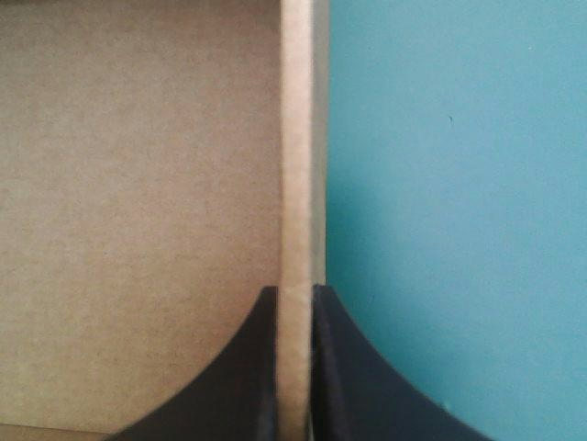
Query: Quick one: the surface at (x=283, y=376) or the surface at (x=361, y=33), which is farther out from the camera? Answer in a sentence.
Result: The surface at (x=361, y=33) is the more distant one.
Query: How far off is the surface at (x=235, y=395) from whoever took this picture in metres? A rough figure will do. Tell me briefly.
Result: Somewhere near 0.07 m.
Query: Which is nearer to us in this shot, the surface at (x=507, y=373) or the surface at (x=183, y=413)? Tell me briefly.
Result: Should be the surface at (x=183, y=413).
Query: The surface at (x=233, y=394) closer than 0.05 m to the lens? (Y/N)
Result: N.
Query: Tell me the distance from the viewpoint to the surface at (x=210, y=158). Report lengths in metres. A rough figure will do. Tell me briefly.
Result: 0.16 m or so.
